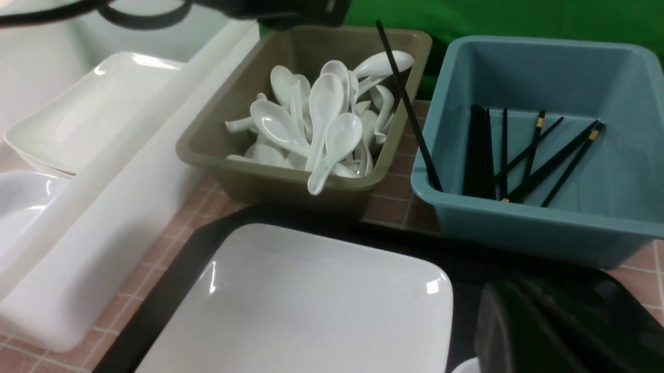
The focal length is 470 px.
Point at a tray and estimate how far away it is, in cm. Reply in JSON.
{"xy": [473, 263], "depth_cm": 46.5}
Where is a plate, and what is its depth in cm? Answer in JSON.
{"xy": [65, 132], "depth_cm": 62.1}
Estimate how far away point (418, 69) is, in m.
0.560
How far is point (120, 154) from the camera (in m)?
0.416
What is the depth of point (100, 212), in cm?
41.4
